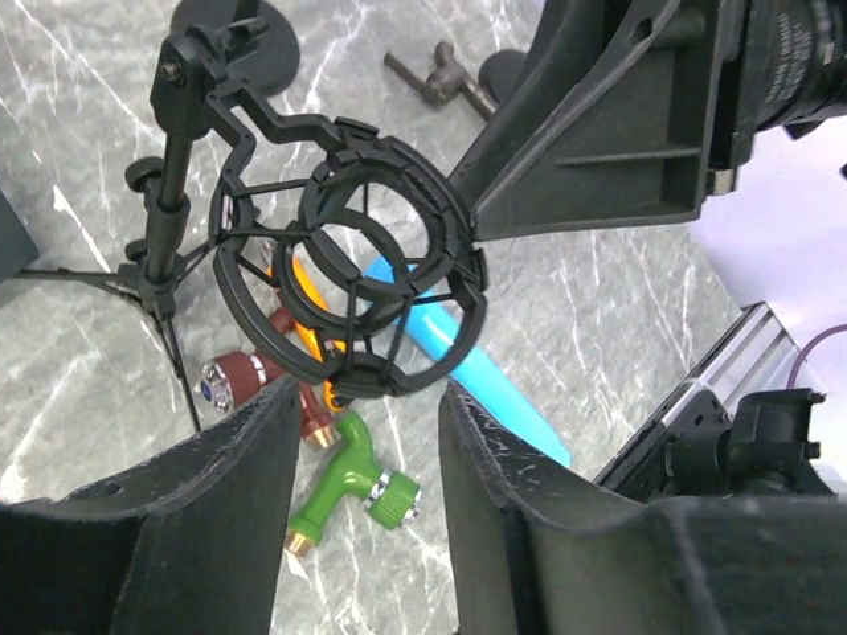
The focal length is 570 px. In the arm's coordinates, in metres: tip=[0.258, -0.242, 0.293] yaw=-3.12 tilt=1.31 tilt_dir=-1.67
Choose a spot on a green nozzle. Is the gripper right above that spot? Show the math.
Green nozzle: at (354, 476)
Going straight down, the gripper lands at: (206, 491)
Error right in the image ≈ 0.096 m
Error up in the image ≈ 0.014 m
Image right, in the arm's axes = (cos(yaw), sin(yaw)) = (cos(-3.12), sin(-3.12)) = (-1.000, -0.022)
Image up, in the arm's axes = (-sin(yaw), cos(yaw)) = (0.022, -1.000)
Move = error right · image right + error up · image up = 0.096 · (-1.000, -0.022) + 0.014 · (0.022, -1.000) = (-0.096, -0.016) m
Target = tip + move = (0.258, -0.242) + (-0.096, -0.016) = (0.162, -0.258) m
Distance to move = √((-0.096)² + (-0.016)²) = 0.097 m
Lined up (within 0.02 m)? 0.097 ≥ 0.02, so no
